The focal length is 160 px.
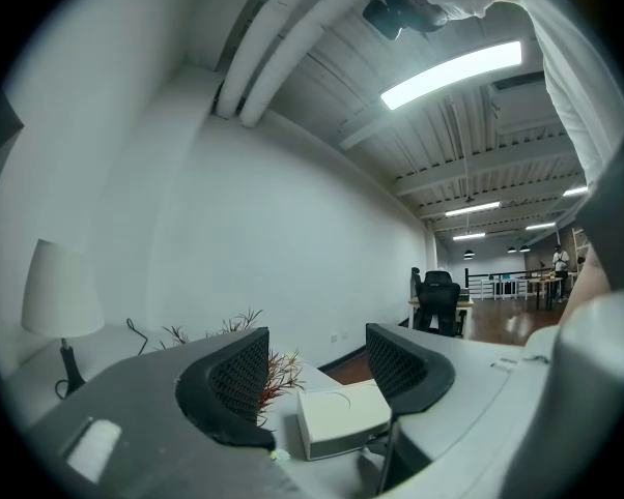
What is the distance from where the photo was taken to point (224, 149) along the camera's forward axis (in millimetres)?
1024

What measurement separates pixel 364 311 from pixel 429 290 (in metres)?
0.829

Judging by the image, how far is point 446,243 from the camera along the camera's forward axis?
384.2cm

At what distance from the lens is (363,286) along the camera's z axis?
74.31 inches

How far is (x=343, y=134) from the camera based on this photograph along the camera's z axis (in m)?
1.565

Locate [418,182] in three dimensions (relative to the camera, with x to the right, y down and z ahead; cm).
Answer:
(178.3, -111.3, 219.1)

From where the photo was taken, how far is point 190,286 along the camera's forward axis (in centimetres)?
85.9

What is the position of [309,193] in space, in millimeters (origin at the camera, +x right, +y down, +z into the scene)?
(-27, -563, 1495)

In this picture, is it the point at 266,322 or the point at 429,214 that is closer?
the point at 266,322

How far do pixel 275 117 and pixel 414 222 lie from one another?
346.5 centimetres

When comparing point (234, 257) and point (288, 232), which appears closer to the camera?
point (234, 257)

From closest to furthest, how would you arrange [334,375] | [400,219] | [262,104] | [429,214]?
[262,104] → [334,375] → [400,219] → [429,214]

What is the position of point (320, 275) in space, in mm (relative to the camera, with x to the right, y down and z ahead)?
(85, 257, 1499)

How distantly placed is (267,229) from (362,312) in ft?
4.957

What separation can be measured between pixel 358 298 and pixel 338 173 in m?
1.553

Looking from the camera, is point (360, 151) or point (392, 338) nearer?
point (392, 338)

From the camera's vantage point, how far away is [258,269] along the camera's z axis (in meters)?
1.152

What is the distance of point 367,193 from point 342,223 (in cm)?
78.9

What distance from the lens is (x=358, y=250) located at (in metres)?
1.869

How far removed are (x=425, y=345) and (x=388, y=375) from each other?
0.034 meters

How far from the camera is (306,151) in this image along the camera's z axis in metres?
1.508

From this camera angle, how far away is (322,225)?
156.4cm

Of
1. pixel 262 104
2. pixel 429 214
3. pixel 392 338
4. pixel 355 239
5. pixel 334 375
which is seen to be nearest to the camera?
pixel 392 338
